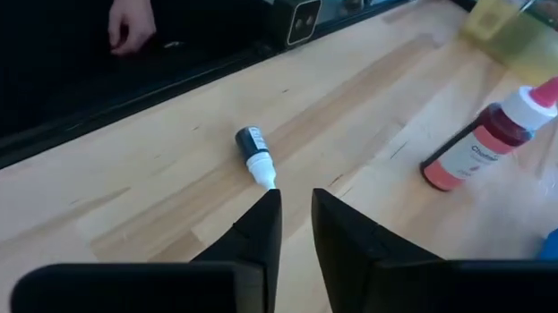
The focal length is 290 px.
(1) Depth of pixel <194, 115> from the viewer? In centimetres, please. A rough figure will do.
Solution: 23 cm
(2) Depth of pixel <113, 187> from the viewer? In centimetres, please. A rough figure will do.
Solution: 18 cm
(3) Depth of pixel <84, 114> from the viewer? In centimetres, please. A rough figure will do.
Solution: 20 cm
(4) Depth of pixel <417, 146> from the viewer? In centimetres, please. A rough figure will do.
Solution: 28 cm
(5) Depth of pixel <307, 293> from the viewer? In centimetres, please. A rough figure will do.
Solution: 18 cm
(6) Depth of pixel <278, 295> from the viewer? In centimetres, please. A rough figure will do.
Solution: 17 cm
